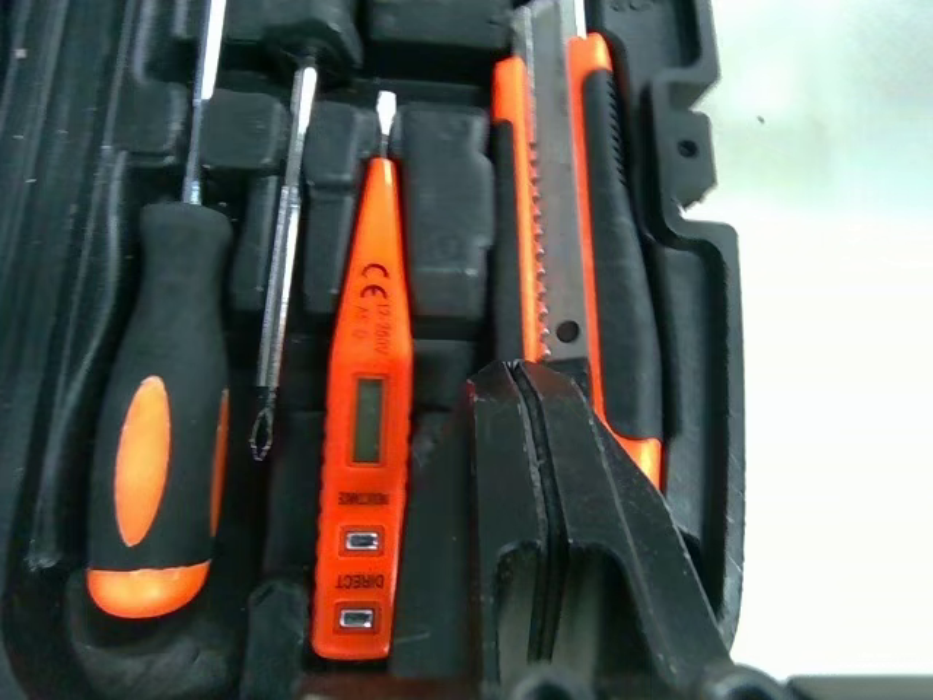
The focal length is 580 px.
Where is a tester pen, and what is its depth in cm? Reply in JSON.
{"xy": [359, 438], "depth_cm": 11.5}
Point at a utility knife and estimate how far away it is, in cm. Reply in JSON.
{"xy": [582, 276], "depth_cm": 12.9}
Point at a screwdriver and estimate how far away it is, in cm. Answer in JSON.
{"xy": [153, 438], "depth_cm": 10.7}
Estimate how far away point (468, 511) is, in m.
0.06
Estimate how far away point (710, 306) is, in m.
0.13
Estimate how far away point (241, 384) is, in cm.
12.2
